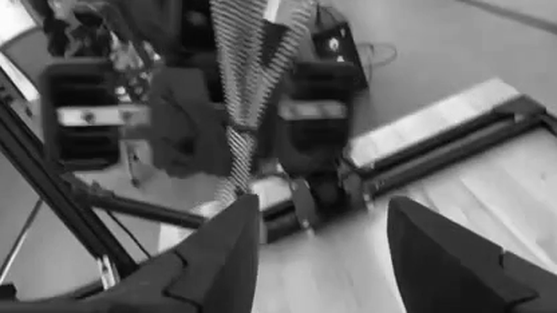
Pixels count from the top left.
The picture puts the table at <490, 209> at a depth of 609 mm.
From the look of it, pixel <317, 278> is 639 mm from the camera.
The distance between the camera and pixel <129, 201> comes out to 675 mm.
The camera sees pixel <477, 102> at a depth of 806 mm.
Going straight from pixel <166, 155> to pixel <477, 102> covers 720 mm.
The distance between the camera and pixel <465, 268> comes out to 70 mm.
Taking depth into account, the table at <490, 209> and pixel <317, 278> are 265 mm apart.
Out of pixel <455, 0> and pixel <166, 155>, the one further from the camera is pixel <455, 0>.
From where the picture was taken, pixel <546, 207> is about 574 mm away.
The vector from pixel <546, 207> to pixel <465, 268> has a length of 604 mm.
